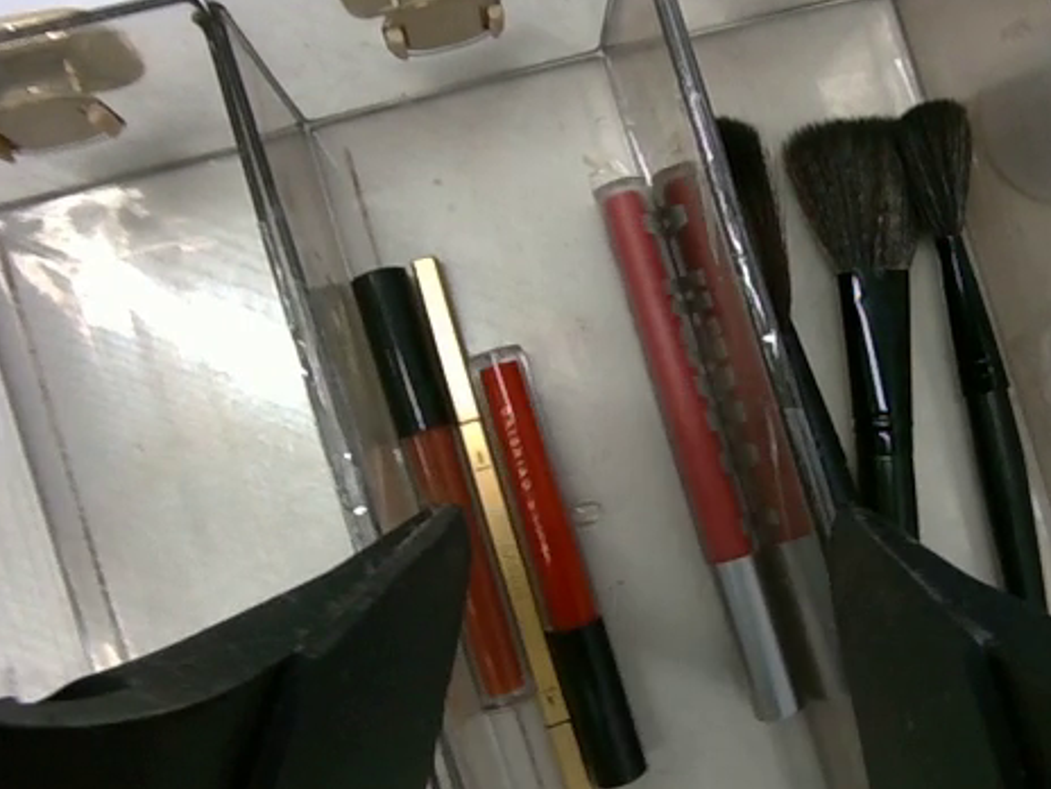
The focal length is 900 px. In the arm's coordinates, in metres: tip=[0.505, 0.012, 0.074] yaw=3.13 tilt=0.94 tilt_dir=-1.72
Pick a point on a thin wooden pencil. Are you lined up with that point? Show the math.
Thin wooden pencil: pixel (542, 649)
Where the gripper would land, going straight down: (600, 507)
Error right in the image: about -0.015 m
Error up in the image: about -0.032 m
Image right, in the arm's axes = (cos(yaw), sin(yaw)) = (cos(3.13), sin(3.13)) = (-1.000, 0.012)
Image up, in the arm's axes = (-sin(yaw), cos(yaw)) = (-0.012, -1.000)
Move = error right * image right + error up * image up = -0.015 * (-1.000, 0.012) + (-0.032) * (-0.012, -1.000) = (0.015, 0.032) m
Goal = tip + move = (0.505, 0.012) + (0.015, 0.032) = (0.520, 0.044) m
Distance to move = sqrt(0.015^2 + 0.032^2) = 0.035 m
Lined up (within 0.02 m)? 0.035 >= 0.02, so no
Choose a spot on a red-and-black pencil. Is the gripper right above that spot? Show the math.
Red-and-black pencil: pixel (558, 567)
Where the gripper would land, going straight down: (600, 507)
Error right in the image: about -0.011 m
Error up in the image: about -0.013 m
Image right, in the arm's axes = (cos(yaw), sin(yaw)) = (cos(3.13), sin(3.13)) = (-1.000, 0.012)
Image up, in the arm's axes = (-sin(yaw), cos(yaw)) = (-0.012, -1.000)
Move = error right * image right + error up * image up = -0.011 * (-1.000, 0.012) + (-0.013) * (-0.012, -1.000) = (0.011, 0.013) m
Goal = tip + move = (0.505, 0.012) + (0.011, 0.013) = (0.516, 0.025) m
Distance to move = sqrt(0.011^2 + 0.013^2) = 0.017 m
Lined up (within 0.02 m)? 0.017 < 0.02, so yes
